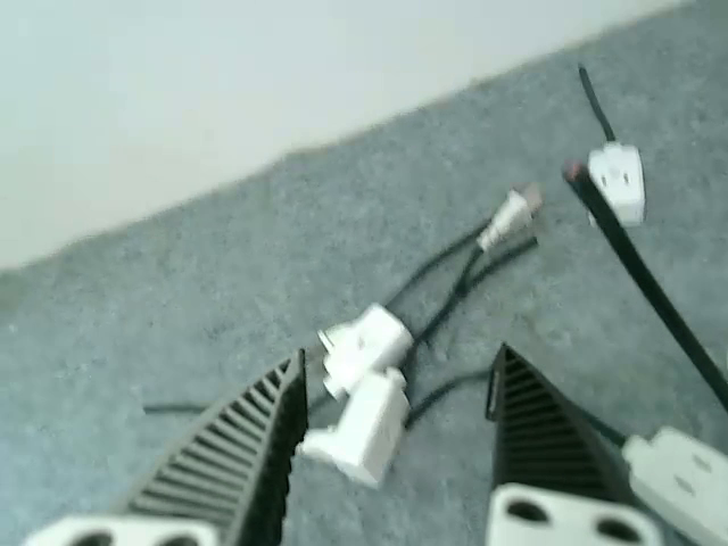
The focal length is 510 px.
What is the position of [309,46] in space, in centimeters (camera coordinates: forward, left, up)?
(44.1, 4.4, 19.6)

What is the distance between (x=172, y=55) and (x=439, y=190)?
0.25 m

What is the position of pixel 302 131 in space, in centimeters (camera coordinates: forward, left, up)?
(49.5, 5.8, 13.8)

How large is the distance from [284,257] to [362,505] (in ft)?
0.69

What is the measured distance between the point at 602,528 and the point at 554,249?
10.58 inches

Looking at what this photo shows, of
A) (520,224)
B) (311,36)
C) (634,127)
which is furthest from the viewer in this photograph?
(311,36)

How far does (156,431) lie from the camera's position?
34.1 centimetres

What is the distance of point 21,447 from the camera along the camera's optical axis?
1.246 ft

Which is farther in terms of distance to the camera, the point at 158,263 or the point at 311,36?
the point at 158,263

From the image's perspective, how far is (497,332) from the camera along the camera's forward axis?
0.30 metres

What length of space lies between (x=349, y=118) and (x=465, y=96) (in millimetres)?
110

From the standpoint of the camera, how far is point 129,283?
47.2 cm

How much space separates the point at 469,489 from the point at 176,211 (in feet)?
1.34

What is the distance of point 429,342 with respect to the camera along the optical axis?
0.31 metres

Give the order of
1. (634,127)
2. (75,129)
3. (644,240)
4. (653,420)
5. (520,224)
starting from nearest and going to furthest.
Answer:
(653,420), (644,240), (520,224), (634,127), (75,129)

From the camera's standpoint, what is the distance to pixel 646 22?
44.2 cm

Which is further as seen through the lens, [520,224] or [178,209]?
[178,209]

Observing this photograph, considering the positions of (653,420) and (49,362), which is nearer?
(653,420)

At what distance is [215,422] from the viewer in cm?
9.6

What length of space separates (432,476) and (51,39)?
1.450 feet

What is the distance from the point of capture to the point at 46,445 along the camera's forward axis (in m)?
0.37

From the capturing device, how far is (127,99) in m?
0.46

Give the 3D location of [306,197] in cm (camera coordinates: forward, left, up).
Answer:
(45.9, 4.9, 6.9)
